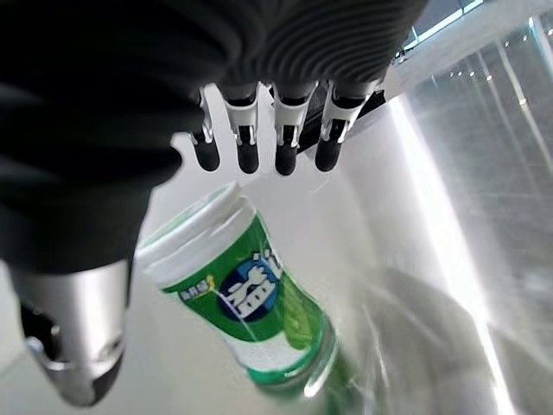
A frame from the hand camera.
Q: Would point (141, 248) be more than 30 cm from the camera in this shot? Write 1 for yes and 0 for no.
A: 0
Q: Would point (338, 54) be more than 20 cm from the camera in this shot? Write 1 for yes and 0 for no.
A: 0
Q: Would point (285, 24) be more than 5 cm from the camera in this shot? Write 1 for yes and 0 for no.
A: 1
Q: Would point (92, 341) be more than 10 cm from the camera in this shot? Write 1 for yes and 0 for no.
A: 0
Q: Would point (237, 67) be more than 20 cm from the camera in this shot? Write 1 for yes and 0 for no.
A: 0
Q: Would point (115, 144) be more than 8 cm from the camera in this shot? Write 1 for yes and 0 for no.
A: 0
